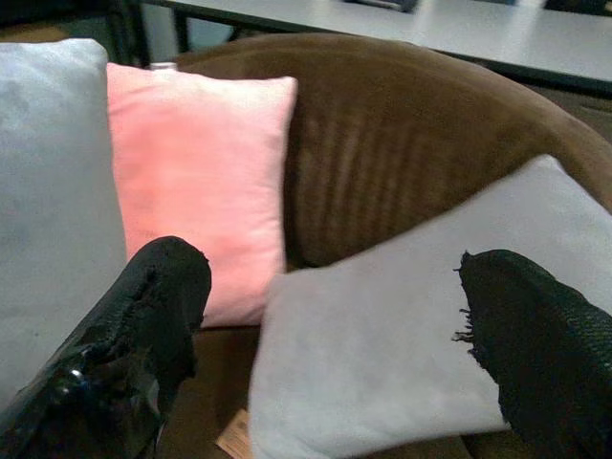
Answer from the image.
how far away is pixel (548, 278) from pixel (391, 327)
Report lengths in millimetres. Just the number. 312
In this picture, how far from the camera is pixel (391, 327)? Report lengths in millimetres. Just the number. 376
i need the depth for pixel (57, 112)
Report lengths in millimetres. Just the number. 321
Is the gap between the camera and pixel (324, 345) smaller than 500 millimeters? Yes
